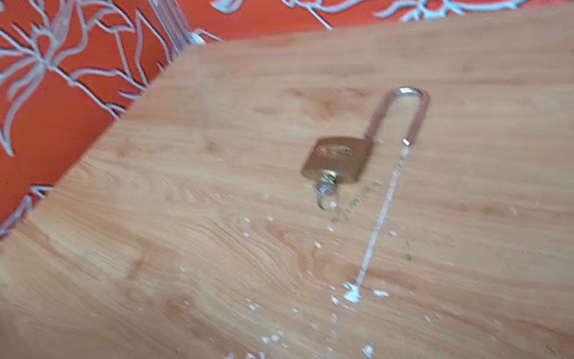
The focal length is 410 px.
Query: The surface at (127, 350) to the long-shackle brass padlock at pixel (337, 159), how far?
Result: roughly 10.3 inches
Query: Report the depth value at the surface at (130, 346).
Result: roughly 14.0 inches
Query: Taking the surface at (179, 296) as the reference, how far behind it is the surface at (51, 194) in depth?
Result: roughly 10.0 inches
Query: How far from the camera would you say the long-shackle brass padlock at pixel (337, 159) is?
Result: roughly 15.9 inches
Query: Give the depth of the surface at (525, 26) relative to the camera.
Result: roughly 18.0 inches
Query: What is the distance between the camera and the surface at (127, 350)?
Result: roughly 13.9 inches
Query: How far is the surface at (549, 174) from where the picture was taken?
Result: roughly 12.9 inches
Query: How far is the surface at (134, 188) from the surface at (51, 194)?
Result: roughly 7.9 inches
